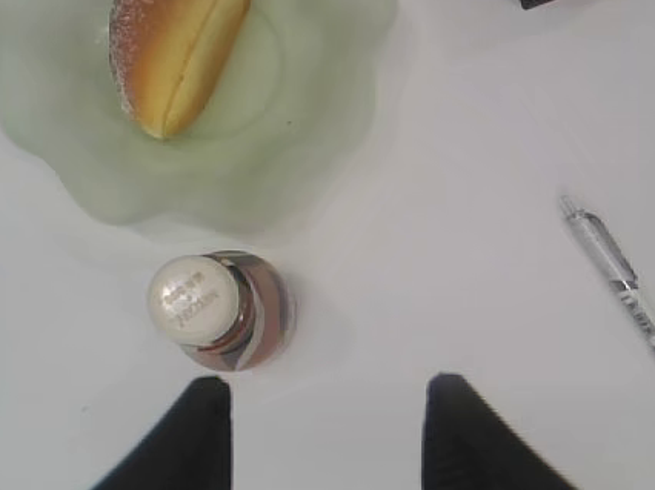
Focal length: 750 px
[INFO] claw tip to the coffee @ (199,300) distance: 15.2 cm
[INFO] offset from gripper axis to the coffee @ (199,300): left: 4.4 cm, down: 4.5 cm
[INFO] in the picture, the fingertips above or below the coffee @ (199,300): below
